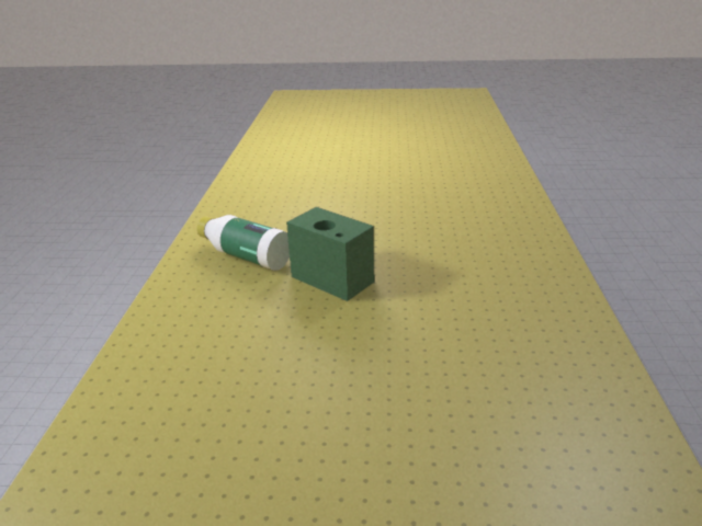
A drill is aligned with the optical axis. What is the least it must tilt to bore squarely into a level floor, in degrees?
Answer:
Around 60 degrees
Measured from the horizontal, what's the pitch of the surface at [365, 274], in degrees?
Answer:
Around 90 degrees
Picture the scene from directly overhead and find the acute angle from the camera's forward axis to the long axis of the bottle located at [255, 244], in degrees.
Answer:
Around 56 degrees
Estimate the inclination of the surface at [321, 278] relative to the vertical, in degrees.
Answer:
Around 0 degrees
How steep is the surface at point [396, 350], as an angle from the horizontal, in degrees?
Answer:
Around 0 degrees
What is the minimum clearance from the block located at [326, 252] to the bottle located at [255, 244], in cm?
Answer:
Around 2.5 cm
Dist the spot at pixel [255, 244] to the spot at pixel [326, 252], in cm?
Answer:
Around 10.8 cm
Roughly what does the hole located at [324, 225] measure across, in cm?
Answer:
Around 2.7 cm
